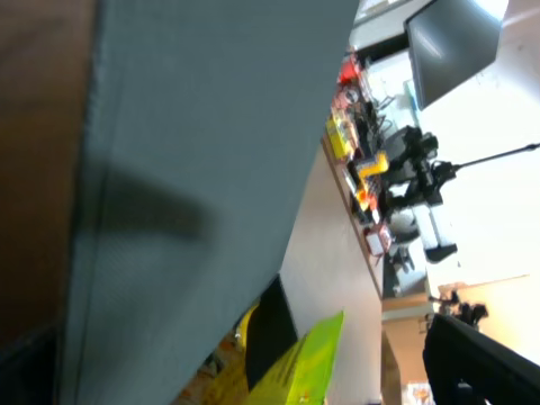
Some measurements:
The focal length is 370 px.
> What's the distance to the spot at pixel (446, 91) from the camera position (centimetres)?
154.6 cm
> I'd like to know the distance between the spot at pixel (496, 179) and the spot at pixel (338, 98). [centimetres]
207.8 cm
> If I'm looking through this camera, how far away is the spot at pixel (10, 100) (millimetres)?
197 mm
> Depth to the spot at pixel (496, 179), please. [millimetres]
2585 mm
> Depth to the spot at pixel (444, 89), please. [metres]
1.529 m
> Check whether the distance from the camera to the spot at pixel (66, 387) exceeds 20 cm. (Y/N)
N
